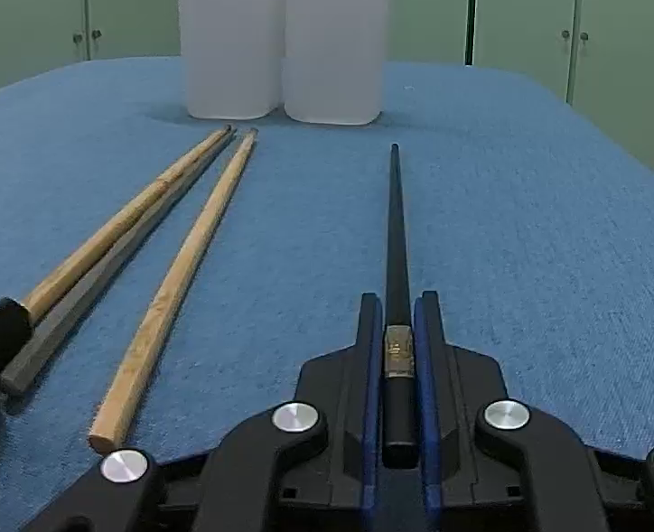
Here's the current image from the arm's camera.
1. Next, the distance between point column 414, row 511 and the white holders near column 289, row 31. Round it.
The actual distance between point column 414, row 511 and the white holders near column 289, row 31 is close to 31 cm.
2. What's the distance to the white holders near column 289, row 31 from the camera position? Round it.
The depth at the white holders near column 289, row 31 is 34 cm.
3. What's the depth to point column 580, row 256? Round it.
Along the camera's viewing axis, point column 580, row 256 is 19 cm out.
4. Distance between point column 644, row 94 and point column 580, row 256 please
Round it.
Going straight from point column 644, row 94 to point column 580, row 256 covers 166 cm.
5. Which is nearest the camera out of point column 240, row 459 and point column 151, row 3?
Between point column 240, row 459 and point column 151, row 3, the one more in the foreground is point column 240, row 459.
